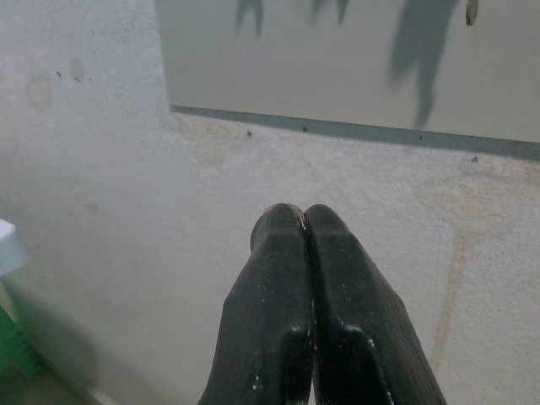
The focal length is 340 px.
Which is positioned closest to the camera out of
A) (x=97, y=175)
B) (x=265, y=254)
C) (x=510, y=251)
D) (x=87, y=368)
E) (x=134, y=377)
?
(x=265, y=254)

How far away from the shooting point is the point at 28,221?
62.7 cm

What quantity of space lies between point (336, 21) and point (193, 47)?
4.91 inches

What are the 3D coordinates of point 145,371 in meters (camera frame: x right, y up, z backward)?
(-0.229, -0.313, -0.604)

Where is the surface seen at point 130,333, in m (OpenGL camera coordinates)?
(-0.244, -0.233, -0.575)

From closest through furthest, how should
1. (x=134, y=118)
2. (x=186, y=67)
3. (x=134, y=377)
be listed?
1. (x=186, y=67)
2. (x=134, y=118)
3. (x=134, y=377)

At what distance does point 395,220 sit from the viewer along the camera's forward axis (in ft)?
0.79

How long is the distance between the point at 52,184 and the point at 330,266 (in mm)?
569

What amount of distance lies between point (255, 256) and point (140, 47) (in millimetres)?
305

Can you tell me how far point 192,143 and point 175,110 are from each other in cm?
3.5

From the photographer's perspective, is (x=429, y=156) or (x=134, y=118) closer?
(x=429, y=156)

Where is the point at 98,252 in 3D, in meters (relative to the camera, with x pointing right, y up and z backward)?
(-0.270, -0.085, -0.520)

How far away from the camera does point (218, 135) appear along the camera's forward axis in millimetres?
299

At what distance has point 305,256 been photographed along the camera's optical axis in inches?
2.85

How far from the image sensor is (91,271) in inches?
22.13

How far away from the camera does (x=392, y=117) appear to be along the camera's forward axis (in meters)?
0.21

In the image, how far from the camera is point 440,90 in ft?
0.63

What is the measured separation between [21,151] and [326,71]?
532mm

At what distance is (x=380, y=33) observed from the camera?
198 millimetres

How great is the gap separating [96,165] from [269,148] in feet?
0.89

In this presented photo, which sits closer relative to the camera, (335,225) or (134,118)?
(335,225)

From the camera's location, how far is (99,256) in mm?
521

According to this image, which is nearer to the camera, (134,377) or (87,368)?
(134,377)
